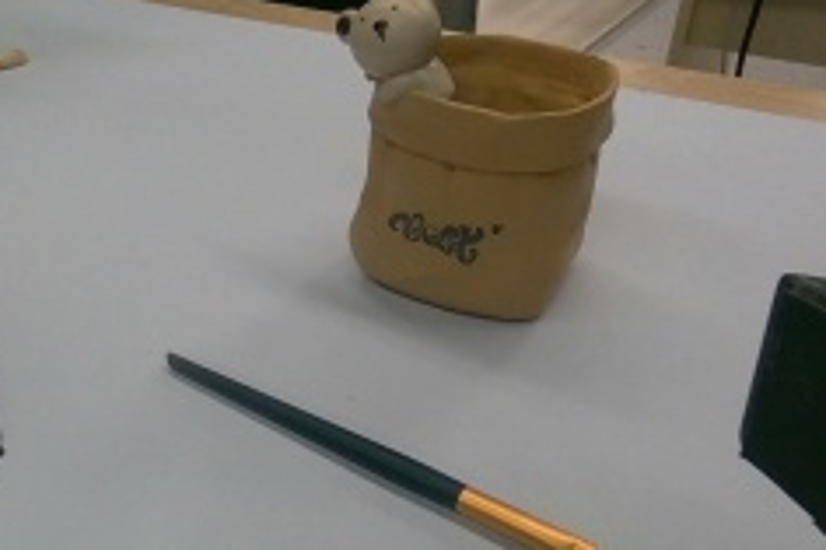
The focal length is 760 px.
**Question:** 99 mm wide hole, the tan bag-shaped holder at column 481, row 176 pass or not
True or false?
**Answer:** true

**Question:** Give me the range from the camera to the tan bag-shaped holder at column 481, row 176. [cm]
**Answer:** 23.3 cm

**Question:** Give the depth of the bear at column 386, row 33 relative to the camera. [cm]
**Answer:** 22.3 cm

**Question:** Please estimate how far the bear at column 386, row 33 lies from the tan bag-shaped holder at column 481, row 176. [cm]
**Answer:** 5.1 cm

